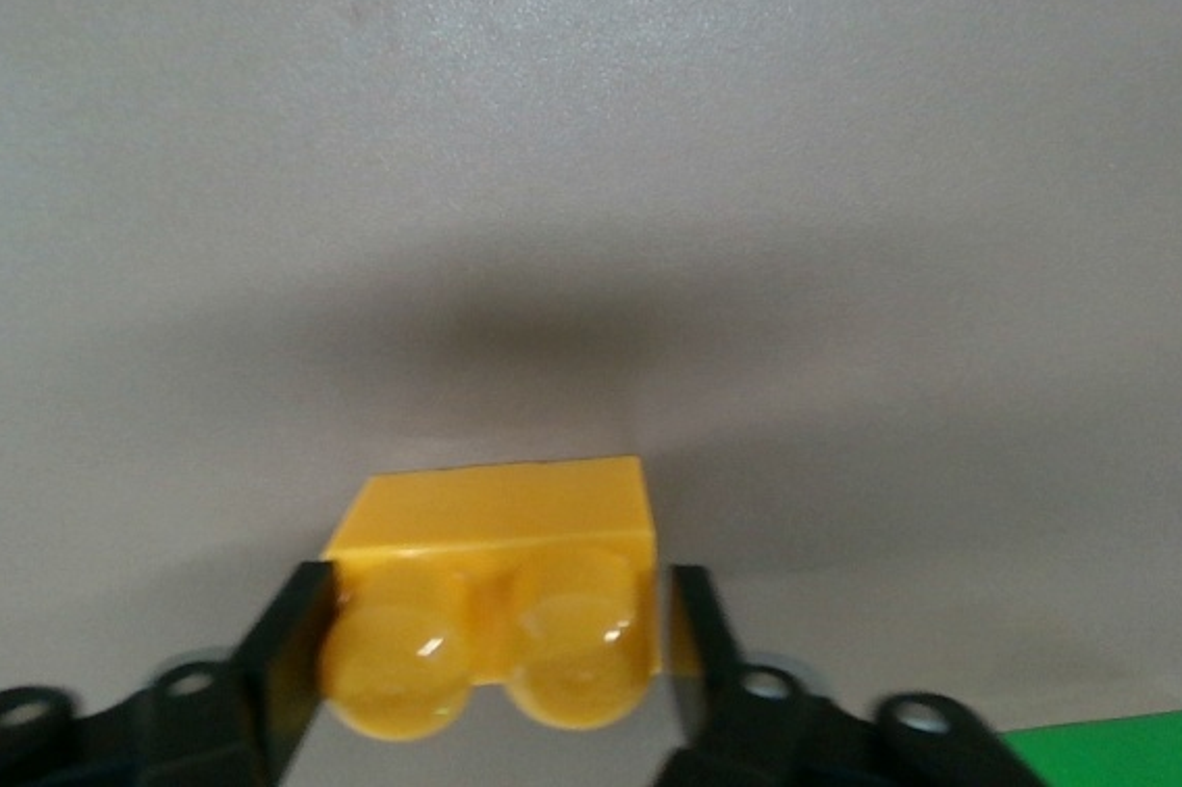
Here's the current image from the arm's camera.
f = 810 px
<question>What's the yellow block's width? Measure in cm.</question>
<answer>5.7cm</answer>
<question>The yellow block — depth? Measure in cm.</question>
<answer>14.9cm</answer>
